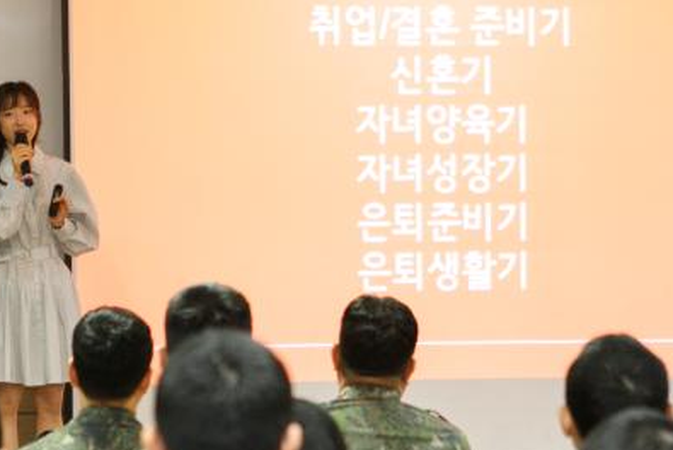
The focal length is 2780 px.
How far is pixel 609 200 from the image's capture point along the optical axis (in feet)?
37.2

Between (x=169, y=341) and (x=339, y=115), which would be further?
(x=339, y=115)

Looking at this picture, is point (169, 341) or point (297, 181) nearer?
point (169, 341)

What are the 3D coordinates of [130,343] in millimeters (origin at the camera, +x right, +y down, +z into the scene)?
(-421, 242, 5677)

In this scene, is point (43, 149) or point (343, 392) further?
point (43, 149)

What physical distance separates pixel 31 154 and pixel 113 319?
14.4 feet

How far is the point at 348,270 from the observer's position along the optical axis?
1099 centimetres

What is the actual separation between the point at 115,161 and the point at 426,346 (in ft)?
4.80

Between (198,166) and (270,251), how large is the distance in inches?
17.4

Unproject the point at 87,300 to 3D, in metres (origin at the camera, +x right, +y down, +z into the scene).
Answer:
(-0.97, 0.29, 10.78)

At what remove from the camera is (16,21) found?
1098 cm

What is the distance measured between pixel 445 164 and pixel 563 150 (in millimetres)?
536

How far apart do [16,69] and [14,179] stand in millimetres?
1094

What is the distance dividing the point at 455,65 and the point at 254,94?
81 cm

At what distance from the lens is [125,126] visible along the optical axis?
10.8m

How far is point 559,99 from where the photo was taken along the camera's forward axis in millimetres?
11253

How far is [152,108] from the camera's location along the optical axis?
10886mm

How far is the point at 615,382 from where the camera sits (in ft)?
15.9

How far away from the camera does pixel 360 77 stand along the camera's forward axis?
11032 mm

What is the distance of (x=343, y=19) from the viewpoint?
11044 mm

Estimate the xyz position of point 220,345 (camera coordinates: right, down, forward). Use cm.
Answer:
(-14, 14, 326)
